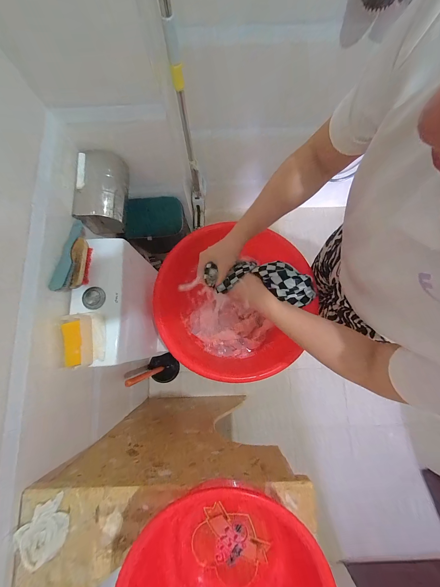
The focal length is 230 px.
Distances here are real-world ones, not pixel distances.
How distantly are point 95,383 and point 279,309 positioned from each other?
1007 mm

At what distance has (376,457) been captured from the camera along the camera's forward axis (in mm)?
1237

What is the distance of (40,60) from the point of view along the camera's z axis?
0.492 m

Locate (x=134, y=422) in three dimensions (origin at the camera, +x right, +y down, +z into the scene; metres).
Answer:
(-0.325, 0.487, 0.864)

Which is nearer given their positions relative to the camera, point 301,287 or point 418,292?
point 418,292

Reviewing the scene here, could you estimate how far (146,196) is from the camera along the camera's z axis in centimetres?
93.3

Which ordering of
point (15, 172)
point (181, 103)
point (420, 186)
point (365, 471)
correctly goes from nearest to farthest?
point (420, 186)
point (15, 172)
point (181, 103)
point (365, 471)

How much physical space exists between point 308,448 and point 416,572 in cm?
89.1

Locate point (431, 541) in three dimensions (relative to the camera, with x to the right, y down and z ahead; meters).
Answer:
(1.046, 1.224, 1.128)

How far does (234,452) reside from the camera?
2.045ft

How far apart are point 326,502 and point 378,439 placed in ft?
1.421

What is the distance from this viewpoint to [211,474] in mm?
525

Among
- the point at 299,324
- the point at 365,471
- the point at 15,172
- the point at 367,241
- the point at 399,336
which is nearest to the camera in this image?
the point at 399,336

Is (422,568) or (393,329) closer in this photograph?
(393,329)

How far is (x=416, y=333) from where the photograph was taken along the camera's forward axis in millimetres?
259

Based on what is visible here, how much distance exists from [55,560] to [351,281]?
0.791 m

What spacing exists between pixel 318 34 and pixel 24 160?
2.869 feet

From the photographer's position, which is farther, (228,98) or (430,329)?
(228,98)

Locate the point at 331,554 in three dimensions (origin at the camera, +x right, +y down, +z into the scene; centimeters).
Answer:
(54.0, 126.7, 111.0)

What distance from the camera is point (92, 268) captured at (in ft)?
2.028

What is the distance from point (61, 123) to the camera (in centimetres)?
56.9

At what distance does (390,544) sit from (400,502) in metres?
0.200

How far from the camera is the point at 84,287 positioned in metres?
0.605
